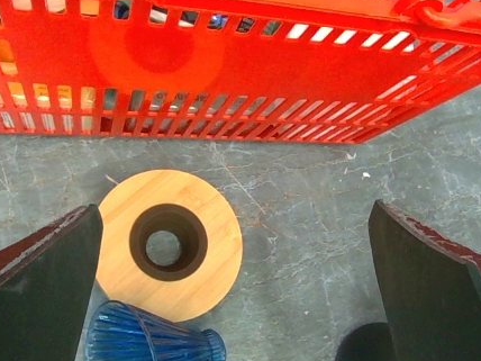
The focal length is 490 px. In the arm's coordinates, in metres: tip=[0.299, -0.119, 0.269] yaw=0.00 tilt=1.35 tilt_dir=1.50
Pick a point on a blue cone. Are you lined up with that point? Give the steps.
Blue cone: pixel (148, 357)
Going straight down, the gripper lands at: (143, 311)
Gap right in the picture ≈ 0.005 m
Gap up in the picture ≈ -0.028 m
Picture right, in the arm's axes = (cos(yaw), sin(yaw)) = (cos(0.00), sin(0.00)) = (1.000, 0.000)
Picture up, in the arm's axes = (-sin(yaw), cos(yaw)) = (0.000, 1.000)
Move = gap right × picture right + gap up × picture up = 0.005 × (1.000, 0.000) + (-0.028) × (0.000, 1.000) = (0.005, -0.028) m
Target = tip + move = (0.299, -0.119) + (0.005, -0.028) = (0.304, -0.147) m
Length of the move = √(0.005² + (-0.028)²) = 0.028 m
Lined up (within 0.02 m)? 0.028 ≥ 0.02, so no
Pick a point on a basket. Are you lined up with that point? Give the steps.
Basket: pixel (337, 62)
Going straight down, the gripper lands at: (143, 311)
Gap right in the picture ≈ 0.095 m
Gap up in the picture ≈ 0.142 m
Picture right, in the arm's axes = (cos(yaw), sin(yaw)) = (cos(0.00), sin(0.00)) = (1.000, 0.000)
Picture up, in the arm's axes = (-sin(yaw), cos(yaw)) = (0.000, 1.000)
Move = gap right × picture right + gap up × picture up = 0.095 × (1.000, 0.000) + 0.142 × (0.000, 1.000) = (0.095, 0.142) m
Target = tip + move = (0.299, -0.119) + (0.095, 0.142) = (0.394, 0.023) m
Length of the move = √(0.095² + 0.142²) = 0.171 m
Lined up (within 0.02 m)? 0.171 ≥ 0.02, so no
